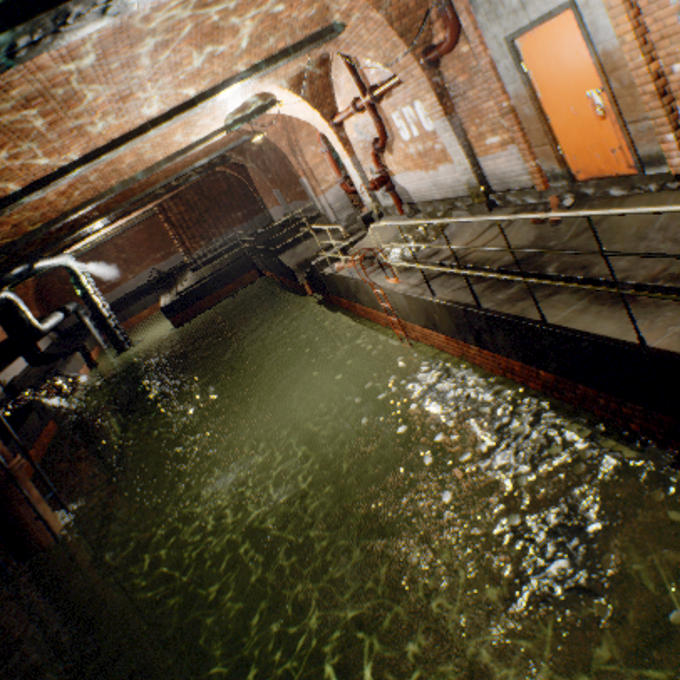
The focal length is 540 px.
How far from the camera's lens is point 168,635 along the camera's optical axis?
12.8 m

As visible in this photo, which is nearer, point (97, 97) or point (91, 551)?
point (97, 97)

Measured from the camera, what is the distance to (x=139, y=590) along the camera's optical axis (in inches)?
575

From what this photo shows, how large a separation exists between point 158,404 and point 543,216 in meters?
26.0

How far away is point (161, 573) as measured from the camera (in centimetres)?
1506

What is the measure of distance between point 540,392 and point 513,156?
3772 millimetres

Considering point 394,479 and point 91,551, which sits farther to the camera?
point 91,551

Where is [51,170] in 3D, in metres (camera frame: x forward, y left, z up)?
(7.12, 4.18, 2.46)

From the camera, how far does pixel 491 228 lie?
30.2 feet

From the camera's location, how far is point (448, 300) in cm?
809

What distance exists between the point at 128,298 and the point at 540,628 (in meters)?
32.5

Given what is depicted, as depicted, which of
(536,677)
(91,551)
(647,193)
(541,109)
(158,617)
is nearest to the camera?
(647,193)

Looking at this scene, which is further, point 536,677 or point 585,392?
point 536,677

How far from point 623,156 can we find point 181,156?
9446mm

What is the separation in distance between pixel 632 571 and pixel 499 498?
116 inches

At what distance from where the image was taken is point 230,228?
27330mm

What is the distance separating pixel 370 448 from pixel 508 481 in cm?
524

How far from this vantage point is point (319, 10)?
24.3ft

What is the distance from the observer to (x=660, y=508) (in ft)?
21.1

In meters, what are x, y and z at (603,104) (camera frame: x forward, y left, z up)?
(6.47, -3.11, 2.83)

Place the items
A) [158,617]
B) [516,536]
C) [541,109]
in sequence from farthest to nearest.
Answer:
[158,617], [516,536], [541,109]

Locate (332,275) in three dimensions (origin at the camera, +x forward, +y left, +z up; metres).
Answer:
(13.17, 0.23, 1.64)

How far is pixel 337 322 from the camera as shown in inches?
639
